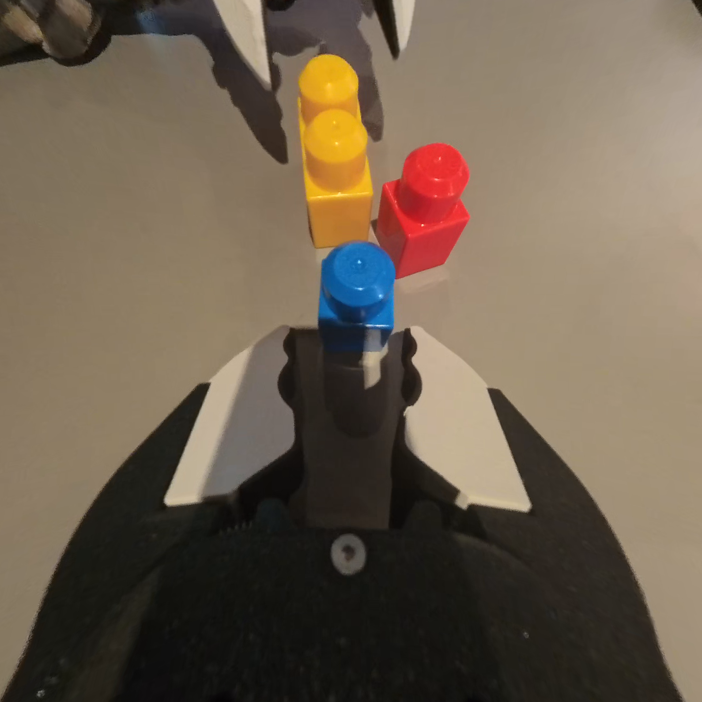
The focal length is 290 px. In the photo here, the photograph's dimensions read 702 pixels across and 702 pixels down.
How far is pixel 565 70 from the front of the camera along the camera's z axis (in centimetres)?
21.1

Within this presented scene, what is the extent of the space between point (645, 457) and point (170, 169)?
1.008 feet

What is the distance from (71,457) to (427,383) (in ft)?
0.55

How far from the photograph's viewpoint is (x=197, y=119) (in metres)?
0.19

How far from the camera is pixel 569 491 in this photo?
0.06 metres

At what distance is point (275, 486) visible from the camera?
0.07 metres

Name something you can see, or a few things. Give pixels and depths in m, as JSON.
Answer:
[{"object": "blue block", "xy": [355, 300], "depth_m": 0.101}]

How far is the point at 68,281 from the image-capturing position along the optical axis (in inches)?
6.42

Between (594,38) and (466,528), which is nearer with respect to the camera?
(466,528)

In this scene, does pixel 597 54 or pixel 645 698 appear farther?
pixel 597 54

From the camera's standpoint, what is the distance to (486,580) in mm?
47

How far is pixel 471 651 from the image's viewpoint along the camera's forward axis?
1.57 inches

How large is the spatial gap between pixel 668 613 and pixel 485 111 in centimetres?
28.9

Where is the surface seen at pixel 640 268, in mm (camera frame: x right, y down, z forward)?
(167, -48, 170)

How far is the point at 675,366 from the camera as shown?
0.510ft

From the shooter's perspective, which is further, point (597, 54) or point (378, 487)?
point (597, 54)

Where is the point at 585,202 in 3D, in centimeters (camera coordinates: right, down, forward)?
(14.5, -9.2, 18.2)

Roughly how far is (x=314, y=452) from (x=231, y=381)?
6.6 cm
